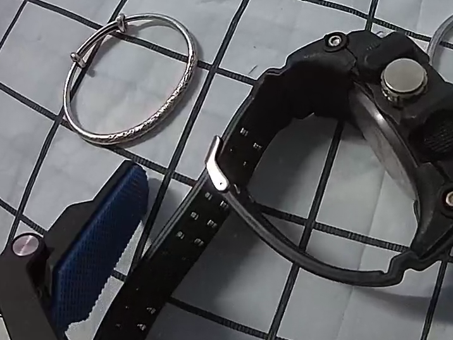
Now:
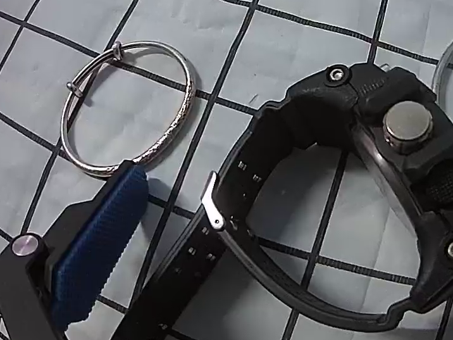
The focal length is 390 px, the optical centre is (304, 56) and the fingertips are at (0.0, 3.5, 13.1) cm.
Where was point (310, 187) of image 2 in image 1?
[307, 156]
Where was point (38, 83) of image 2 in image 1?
[42, 53]
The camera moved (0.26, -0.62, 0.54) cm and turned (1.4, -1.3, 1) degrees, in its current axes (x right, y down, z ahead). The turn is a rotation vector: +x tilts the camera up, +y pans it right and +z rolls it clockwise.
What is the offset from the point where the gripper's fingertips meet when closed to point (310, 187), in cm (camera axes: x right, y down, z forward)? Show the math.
Same point in image 1: (307, 156)
Lens distortion: too large to triangulate
Estimated depth ≈ 11.7 cm
Right of the camera ≈ 0.2 cm
Down from the camera ≈ 4.1 cm
From the fingertips = (right, down, depth) - fingertips = (0.2, 4.1, 11.7) - (0.0, 3.5, 13.1) = (0.2, 0.6, -1.4) cm
Would the fingertips close on that exact spot? yes
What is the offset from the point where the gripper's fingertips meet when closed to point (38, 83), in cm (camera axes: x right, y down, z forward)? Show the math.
Same point in image 1: (42, 53)
Lens distortion: too large to triangulate
Estimated depth ≈ 12.6 cm
Right of the camera ≈ -10.3 cm
Down from the camera ≈ 1.1 cm
From the fingertips = (right, down, depth) - fingertips = (-10.3, 1.1, 12.6) - (0.0, 3.5, 13.1) = (-10.3, -2.4, -0.5) cm
Would the fingertips close on that exact spot? no
